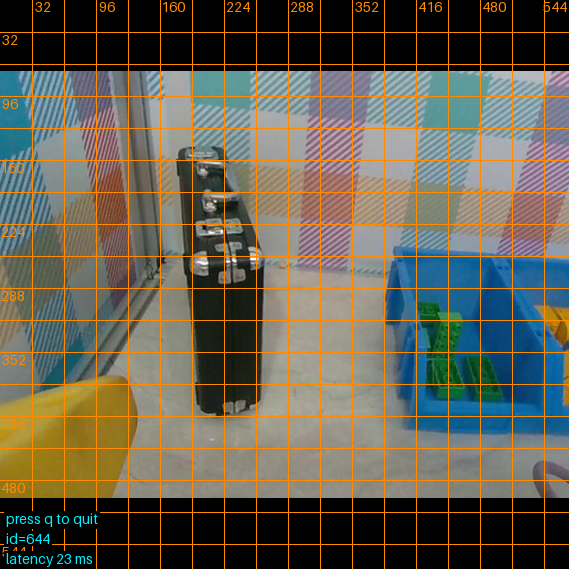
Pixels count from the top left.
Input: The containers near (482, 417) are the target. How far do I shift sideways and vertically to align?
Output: About 14.1cm right and 31.6cm down.
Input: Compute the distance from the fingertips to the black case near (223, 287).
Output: 31.8cm in a straight line.
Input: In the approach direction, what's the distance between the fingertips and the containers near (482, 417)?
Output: 27.1cm in the pointing direction.
